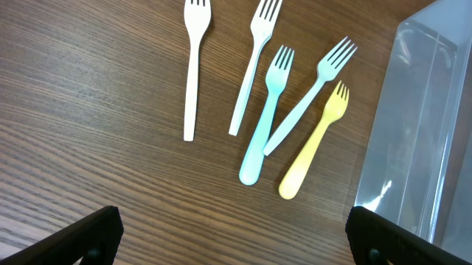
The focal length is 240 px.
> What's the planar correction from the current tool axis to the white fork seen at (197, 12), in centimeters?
To center the white fork seen at (197, 12) on the tool axis, the gripper moves 4.0 centimeters to the left and 7.6 centimeters up.
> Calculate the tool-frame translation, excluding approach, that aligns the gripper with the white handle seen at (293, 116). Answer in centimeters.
Go 6.6 centimeters to the right and 3.1 centimeters down.
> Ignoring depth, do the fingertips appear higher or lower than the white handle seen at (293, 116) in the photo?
In the photo, the fingertips appear lower than the white handle seen at (293, 116).
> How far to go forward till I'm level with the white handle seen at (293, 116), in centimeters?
About 18.2 centimeters.
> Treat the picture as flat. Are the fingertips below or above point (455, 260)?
The fingertips appear above point (455, 260) in the picture.
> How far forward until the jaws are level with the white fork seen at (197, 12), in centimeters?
Around 20.6 centimeters to go.
